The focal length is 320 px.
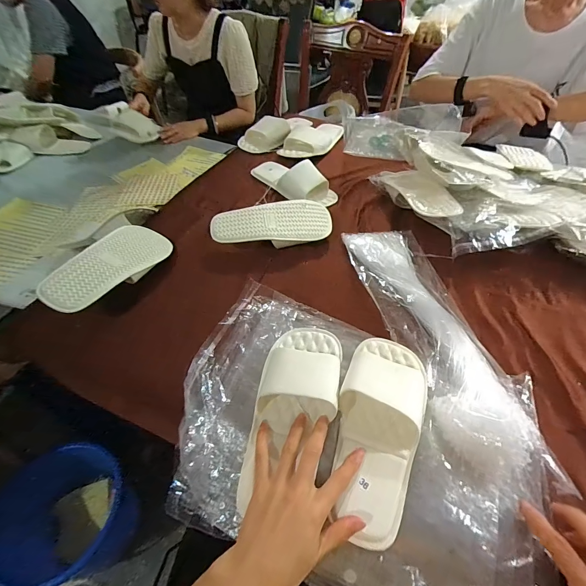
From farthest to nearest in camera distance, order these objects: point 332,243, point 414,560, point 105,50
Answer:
point 105,50, point 332,243, point 414,560

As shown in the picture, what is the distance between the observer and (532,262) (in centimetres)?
59.3

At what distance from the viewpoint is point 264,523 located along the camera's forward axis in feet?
0.96

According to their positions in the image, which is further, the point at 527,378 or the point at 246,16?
the point at 246,16

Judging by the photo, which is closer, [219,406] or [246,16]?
[219,406]

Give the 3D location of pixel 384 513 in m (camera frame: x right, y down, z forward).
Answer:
(0.094, 0.226, 0.327)

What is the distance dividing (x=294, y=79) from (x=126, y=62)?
892mm

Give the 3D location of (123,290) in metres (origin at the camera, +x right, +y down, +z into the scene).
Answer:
(-0.266, -0.004, 0.501)

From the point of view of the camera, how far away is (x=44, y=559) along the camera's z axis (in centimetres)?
84.8

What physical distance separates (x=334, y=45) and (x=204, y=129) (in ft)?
2.06

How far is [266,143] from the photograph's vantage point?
878 millimetres

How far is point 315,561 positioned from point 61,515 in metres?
0.92

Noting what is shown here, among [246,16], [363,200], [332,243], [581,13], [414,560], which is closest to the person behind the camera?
[414,560]

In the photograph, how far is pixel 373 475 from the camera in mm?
349

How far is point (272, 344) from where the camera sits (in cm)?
44.6

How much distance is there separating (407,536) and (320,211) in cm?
51.2

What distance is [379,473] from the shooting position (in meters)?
0.35

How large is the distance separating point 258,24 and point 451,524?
5.474 ft

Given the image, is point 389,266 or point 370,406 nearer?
point 370,406

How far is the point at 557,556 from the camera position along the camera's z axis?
0.29 m

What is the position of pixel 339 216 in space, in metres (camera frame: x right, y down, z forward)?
(0.099, -0.164, 0.681)

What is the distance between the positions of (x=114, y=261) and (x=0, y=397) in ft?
1.21

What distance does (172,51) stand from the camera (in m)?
1.15
